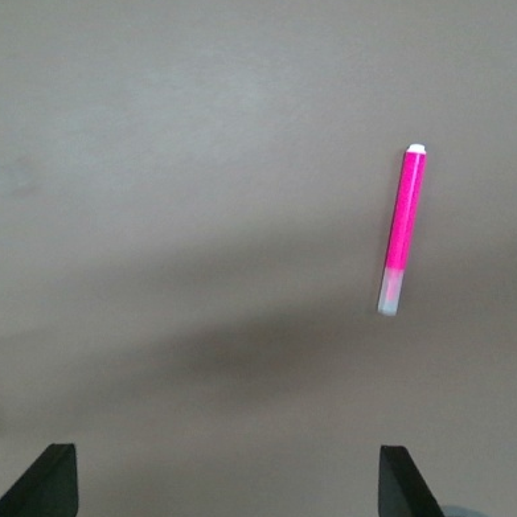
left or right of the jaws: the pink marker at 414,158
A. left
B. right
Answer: B
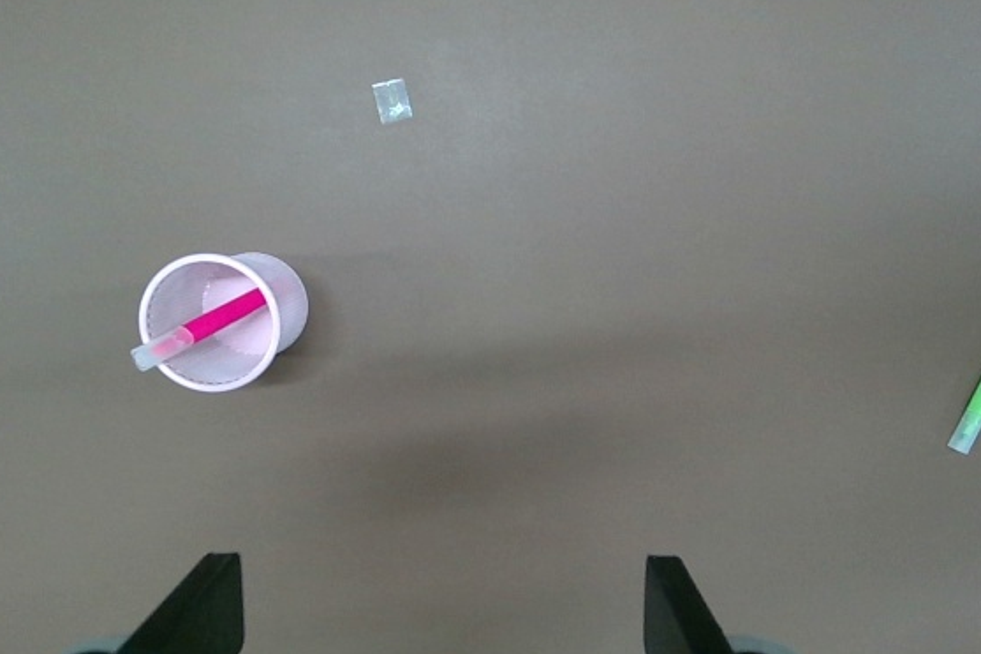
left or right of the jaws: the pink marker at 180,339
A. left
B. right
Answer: A
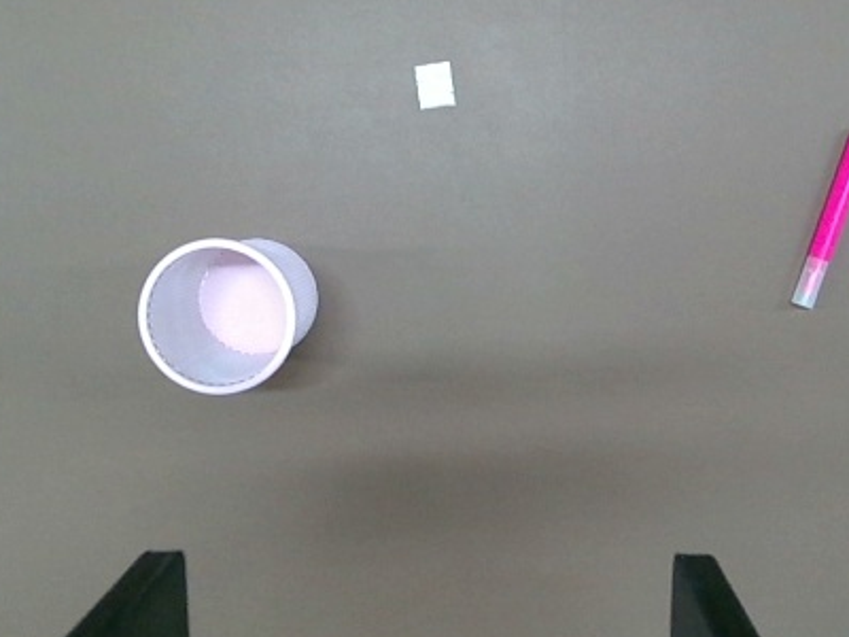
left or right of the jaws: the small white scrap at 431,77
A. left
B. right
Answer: A
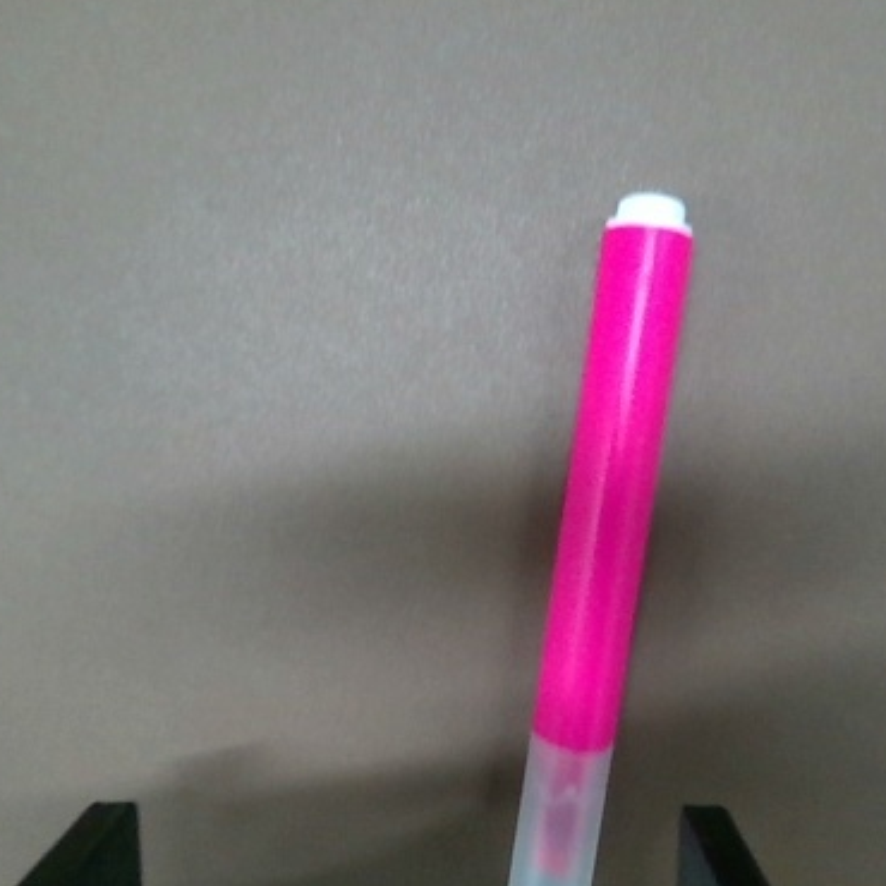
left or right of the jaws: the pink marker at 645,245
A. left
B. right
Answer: B
